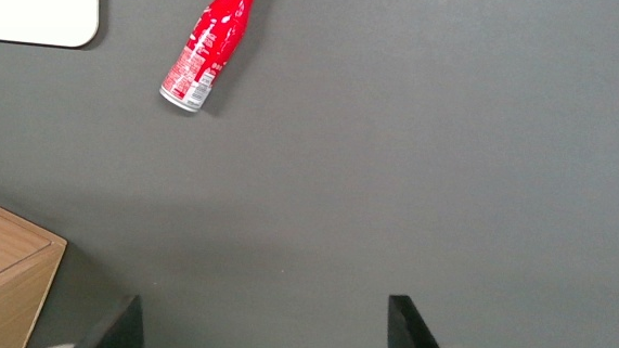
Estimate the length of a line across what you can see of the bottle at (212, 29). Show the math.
Actual size ~ 4.9 cm
Edges: (199, 21), (237, 44)
Size in pixels = sqrt((237 - 199)**2 + (44 - 21)**2) = 44 px
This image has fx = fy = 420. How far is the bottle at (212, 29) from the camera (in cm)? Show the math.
Depth = focal length * actual size / size in pixels = 420 * 4.9 / 44 = 46.8 cm
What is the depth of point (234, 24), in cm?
46.8
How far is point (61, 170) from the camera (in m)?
0.56
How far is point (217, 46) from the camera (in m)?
0.47
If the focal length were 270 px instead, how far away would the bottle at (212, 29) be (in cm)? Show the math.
Depth = focal length * actual size / size in pixels = 270 * 4.9 / 44 = 30.1 cm
